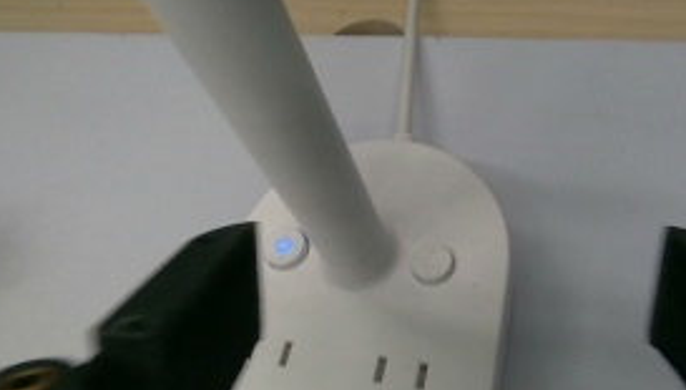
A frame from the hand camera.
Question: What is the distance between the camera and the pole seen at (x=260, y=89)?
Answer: 0.111 metres.

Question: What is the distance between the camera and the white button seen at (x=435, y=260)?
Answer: 0.173 metres.

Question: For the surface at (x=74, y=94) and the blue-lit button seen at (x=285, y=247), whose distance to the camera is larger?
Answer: The surface at (x=74, y=94).

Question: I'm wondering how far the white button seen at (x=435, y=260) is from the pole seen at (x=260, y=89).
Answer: 0.088 metres.

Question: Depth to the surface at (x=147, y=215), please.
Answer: 0.265 metres.

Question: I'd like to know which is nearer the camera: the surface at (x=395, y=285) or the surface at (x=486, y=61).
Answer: The surface at (x=395, y=285).

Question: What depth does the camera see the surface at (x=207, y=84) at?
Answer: 0.113 metres.

